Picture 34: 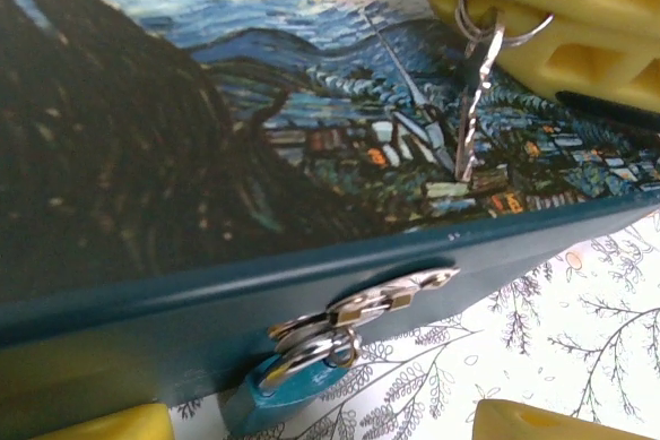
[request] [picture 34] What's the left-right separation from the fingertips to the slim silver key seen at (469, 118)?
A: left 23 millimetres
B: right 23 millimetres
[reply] B
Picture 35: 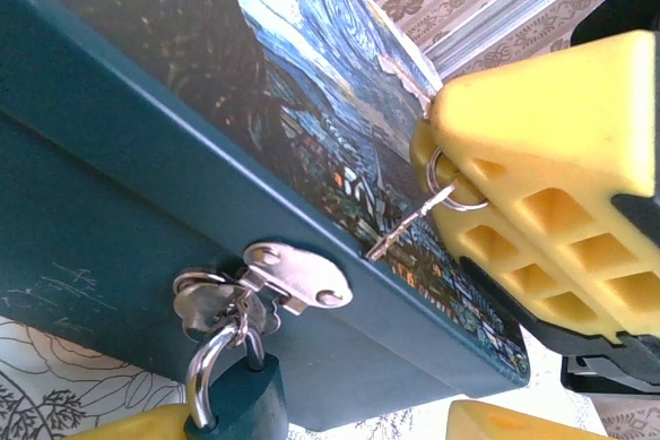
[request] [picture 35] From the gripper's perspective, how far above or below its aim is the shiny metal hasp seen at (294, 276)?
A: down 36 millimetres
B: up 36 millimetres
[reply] B
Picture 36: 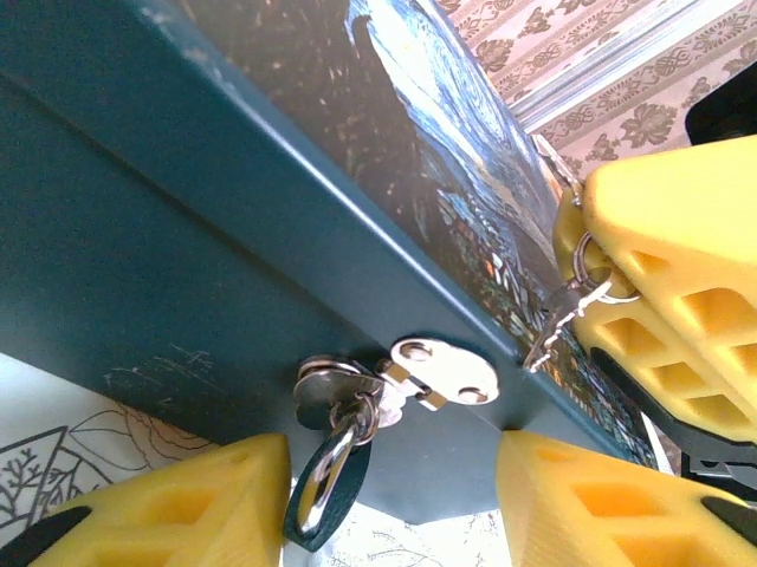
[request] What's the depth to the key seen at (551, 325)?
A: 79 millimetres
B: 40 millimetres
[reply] A
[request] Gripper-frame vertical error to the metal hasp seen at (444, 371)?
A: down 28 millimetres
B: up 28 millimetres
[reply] B
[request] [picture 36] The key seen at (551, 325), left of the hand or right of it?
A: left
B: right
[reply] B
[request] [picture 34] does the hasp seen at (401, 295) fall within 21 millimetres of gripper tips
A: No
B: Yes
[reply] A
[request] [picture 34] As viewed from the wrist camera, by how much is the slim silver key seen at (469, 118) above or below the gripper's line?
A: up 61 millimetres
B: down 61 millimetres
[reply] A
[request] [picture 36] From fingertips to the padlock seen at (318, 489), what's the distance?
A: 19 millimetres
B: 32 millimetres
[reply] A
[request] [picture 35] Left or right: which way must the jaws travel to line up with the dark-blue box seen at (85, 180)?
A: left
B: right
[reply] A
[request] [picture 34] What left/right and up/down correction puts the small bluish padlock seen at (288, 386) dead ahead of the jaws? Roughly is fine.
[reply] Left 7 millimetres, up 11 millimetres.
